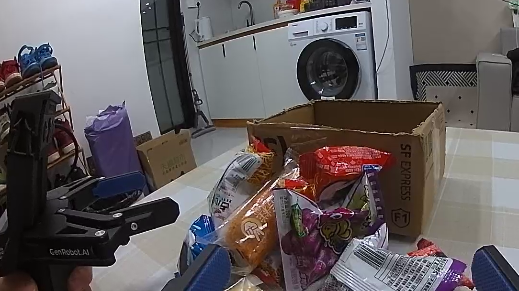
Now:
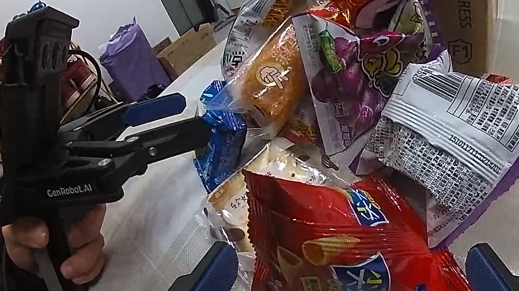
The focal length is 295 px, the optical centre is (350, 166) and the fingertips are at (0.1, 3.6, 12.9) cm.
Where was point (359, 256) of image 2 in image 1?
out of view
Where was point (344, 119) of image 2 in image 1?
[303, 269]
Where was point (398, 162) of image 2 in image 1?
out of view
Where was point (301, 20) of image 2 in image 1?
[279, 193]
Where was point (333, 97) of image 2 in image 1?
[297, 253]
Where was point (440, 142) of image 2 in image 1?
out of view
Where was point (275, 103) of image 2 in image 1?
[252, 251]
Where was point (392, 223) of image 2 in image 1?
out of view
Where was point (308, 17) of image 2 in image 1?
[284, 192]
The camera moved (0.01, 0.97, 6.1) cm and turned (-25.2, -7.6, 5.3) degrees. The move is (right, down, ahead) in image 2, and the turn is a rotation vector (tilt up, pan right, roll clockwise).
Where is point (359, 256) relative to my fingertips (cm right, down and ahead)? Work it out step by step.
In image 1: out of view, so can't triangulate
Depth by eye ≈ 9.9 cm
Right of the camera = (x − centre x) × depth ÷ focal length = (359 − 350) × 9.9 ÷ 295 = 0.3 cm
Down from the camera = (y − centre y) × depth ÷ focal length = (256 − 166) × 9.9 ÷ 295 = 3.0 cm
Offset = (right, down, depth) − fingertips = (0.3, 3.0, 9.9) − (0.1, 3.6, 12.9) = (0.2, -0.6, -3.0) cm
Between the fingers? maybe
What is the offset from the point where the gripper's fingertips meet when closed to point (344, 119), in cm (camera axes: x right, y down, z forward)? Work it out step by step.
In image 1: (303, 269)
Lens distortion: too large to triangulate
Depth by eye ≈ 17.6 cm
Right of the camera = (x − centre x) × depth ÷ focal length = (344 − 350) × 17.6 ÷ 295 = -0.4 cm
Down from the camera = (y − centre y) × depth ÷ focal length = (119 − 166) × 17.6 ÷ 295 = -2.8 cm
Offset = (right, down, depth) − fingertips = (-0.4, -2.8, 17.6) − (0.1, 3.6, 12.9) = (-0.5, -6.4, 4.7) cm
Between the fingers? no
